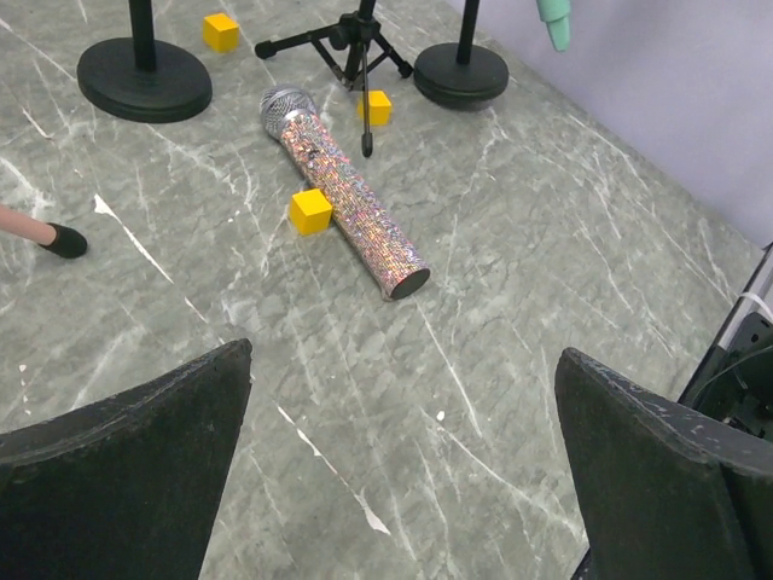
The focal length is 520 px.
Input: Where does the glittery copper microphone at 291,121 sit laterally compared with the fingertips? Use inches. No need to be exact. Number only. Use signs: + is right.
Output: -4
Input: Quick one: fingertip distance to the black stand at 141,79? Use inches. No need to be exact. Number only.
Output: 17
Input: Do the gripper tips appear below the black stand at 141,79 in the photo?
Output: yes
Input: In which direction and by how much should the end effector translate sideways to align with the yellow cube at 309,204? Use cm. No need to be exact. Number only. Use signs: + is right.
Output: -9
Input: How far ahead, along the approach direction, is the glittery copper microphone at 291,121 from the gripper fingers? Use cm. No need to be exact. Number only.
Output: 32
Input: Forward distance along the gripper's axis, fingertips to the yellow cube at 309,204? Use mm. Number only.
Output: 241
